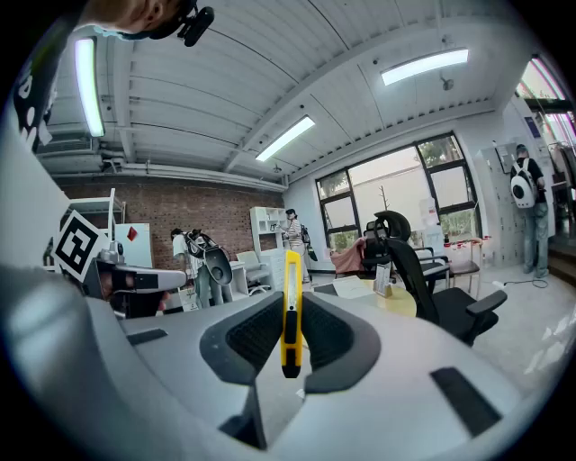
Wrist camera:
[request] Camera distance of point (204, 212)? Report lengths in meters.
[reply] 2.700
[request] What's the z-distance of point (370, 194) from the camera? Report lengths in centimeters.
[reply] 285.8
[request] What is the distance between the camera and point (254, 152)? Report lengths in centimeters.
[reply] 265.7
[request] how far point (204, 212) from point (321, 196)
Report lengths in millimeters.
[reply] 3036
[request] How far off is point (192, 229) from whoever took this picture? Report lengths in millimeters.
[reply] 2462
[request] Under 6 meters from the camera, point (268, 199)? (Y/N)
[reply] Y
